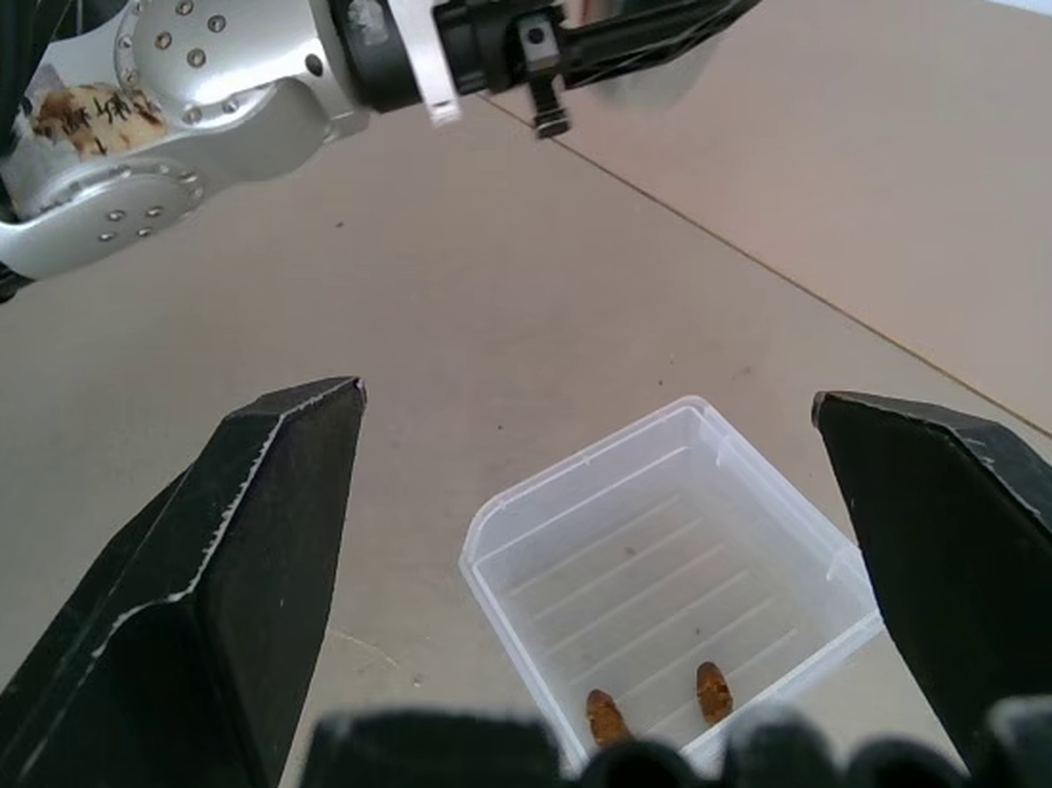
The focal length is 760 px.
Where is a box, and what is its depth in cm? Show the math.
Location: (661, 554)
Edges: (523, 677), (817, 511)
Size in pixels = √((817 - 523)² + (677 - 511)²) = 338 px
Real size ≈ 12.0 cm
Depth = focal length × real size / size in pixels = 760 × 12.0 / 338 = 27.0 cm
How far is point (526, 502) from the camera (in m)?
0.292
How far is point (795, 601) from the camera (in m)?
0.266
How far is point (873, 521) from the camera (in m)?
0.090
